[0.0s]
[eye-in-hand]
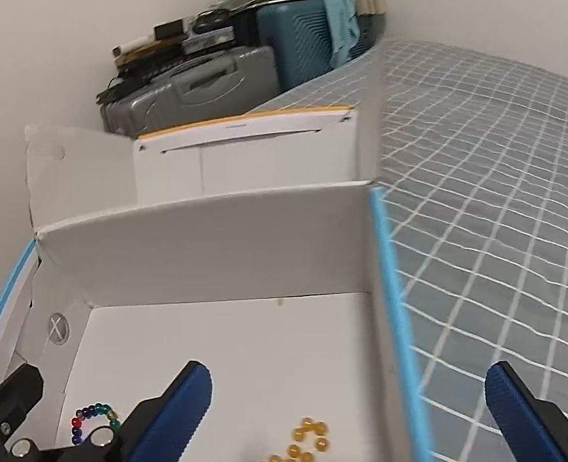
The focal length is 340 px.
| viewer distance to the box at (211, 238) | 27.3 centimetres |
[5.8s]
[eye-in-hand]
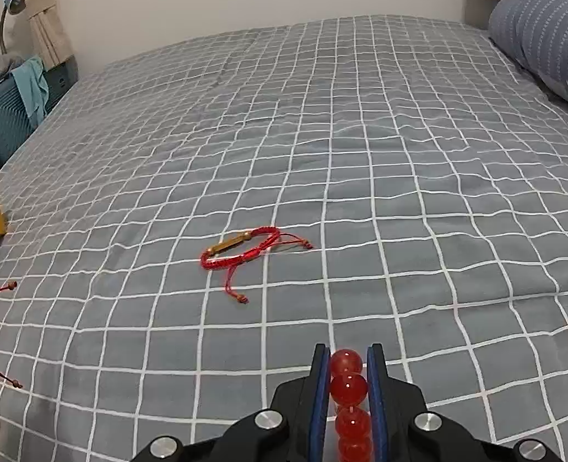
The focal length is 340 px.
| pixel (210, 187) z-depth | 40.8 centimetres |
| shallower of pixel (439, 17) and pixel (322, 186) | pixel (322, 186) |
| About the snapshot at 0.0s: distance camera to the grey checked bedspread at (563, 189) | 39.6 centimetres |
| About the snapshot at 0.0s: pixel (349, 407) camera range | 22.3 centimetres |
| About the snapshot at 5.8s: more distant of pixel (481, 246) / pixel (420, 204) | pixel (420, 204) |
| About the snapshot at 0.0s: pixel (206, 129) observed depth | 47.1 centimetres |
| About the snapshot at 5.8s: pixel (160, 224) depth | 36.8 centimetres |
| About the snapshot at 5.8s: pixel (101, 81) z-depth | 96.8 centimetres |
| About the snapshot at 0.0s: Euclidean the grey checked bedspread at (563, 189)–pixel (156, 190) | 63.3 centimetres |
